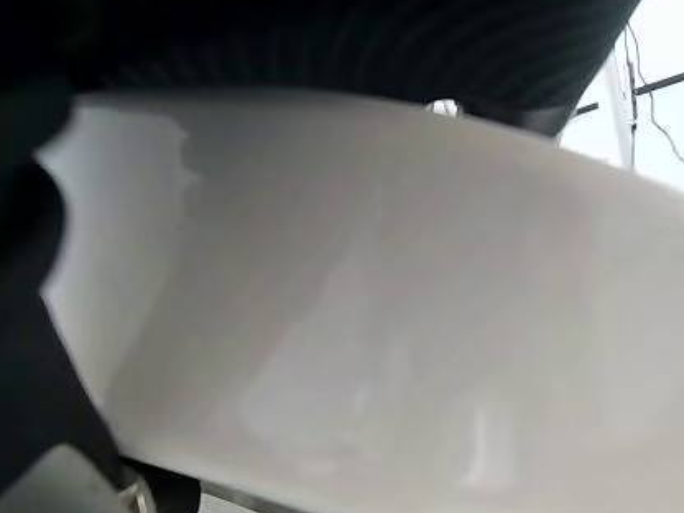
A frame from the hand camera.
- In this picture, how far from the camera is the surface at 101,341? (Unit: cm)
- The distance from the camera to the surface at 101,341 is 7.9 centimetres.
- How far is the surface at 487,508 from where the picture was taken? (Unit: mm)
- The camera sees the surface at 487,508 at a depth of 69 millimetres.
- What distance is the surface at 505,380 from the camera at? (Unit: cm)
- From the lens, the surface at 505,380 is about 6.8 centimetres away.
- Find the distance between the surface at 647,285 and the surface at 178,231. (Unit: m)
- The distance of the surface at 647,285 from the surface at 178,231 is about 0.063 metres.
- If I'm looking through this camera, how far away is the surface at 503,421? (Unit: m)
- Seen from the camera, the surface at 503,421 lies at a depth of 0.068 metres.
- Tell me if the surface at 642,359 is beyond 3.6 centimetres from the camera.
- Yes.
